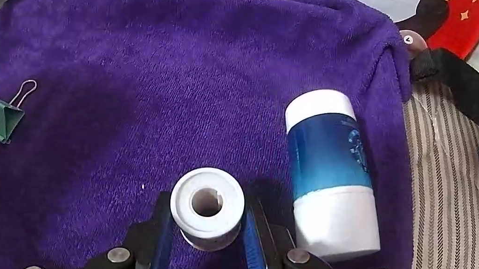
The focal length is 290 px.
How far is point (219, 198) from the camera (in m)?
0.111
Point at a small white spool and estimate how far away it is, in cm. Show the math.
Position in the image: (206, 197)
Opposite edges: (171, 209), (243, 209)
Size in pixels = 243 - 171 = 72 px
True size: about 2.8 cm
Depth = focal length * true size / size in pixels = 290 * 2.8 / 72 = 11.3 cm
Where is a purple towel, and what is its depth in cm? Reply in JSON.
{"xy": [160, 84], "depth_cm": 18.0}
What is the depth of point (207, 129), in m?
0.160
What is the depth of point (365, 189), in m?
0.099
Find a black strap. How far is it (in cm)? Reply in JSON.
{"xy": [452, 71], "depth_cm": 14.9}
